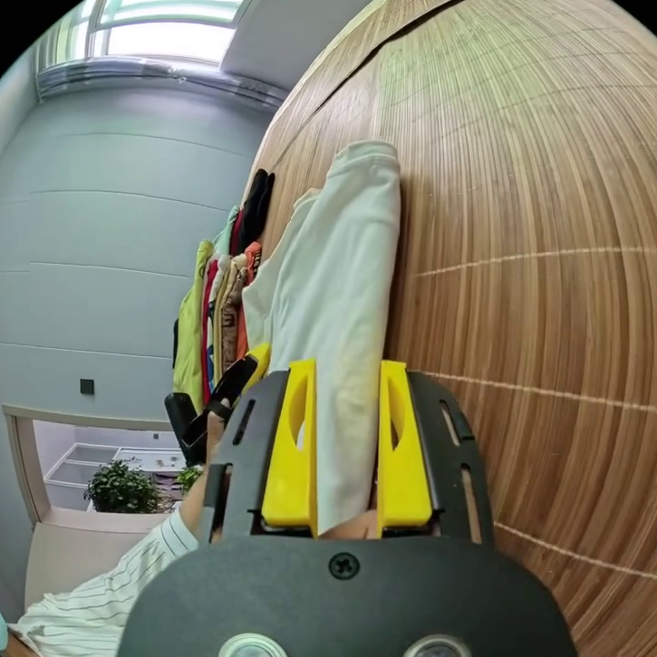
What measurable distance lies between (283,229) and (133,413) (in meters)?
1.788

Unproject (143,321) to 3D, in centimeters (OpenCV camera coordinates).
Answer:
(-128.0, -10.0, 151.1)

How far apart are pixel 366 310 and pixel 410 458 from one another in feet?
0.387

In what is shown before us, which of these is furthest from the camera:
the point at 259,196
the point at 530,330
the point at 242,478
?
the point at 259,196

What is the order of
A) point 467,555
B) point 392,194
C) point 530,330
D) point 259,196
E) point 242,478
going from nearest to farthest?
1. point 467,555
2. point 242,478
3. point 530,330
4. point 392,194
5. point 259,196

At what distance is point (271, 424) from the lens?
0.082 metres

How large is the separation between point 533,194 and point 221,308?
0.594 m

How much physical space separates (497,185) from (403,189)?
3.59 inches

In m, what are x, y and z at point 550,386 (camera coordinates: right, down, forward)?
(0.099, 0.022, 0.083)

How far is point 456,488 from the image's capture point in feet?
0.182

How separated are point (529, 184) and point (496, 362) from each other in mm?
107

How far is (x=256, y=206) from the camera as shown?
0.668m

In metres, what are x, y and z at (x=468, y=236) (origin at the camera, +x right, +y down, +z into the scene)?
(0.086, -0.061, 0.140)

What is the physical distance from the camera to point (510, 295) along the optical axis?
0.362ft

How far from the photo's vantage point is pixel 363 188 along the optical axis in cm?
20.4

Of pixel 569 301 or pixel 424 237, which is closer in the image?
pixel 569 301

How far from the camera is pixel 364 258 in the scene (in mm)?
183

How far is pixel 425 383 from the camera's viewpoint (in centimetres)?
9.6

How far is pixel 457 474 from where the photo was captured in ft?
0.196

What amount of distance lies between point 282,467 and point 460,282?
0.138 m

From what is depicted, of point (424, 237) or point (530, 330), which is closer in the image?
point (530, 330)

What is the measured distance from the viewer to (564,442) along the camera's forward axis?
0.230 feet
